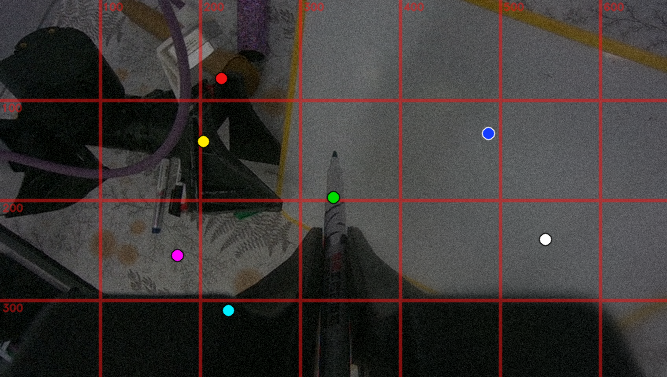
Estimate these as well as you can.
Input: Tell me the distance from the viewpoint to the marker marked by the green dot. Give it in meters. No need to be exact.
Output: 0.15 m
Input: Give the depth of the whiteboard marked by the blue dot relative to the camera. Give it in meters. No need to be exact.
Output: 0.25 m
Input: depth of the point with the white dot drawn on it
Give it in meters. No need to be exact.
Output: 0.28 m
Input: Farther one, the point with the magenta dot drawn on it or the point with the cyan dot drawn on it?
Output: the point with the magenta dot drawn on it
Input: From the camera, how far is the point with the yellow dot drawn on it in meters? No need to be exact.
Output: 0.29 m
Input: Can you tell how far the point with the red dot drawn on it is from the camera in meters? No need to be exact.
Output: 0.35 m
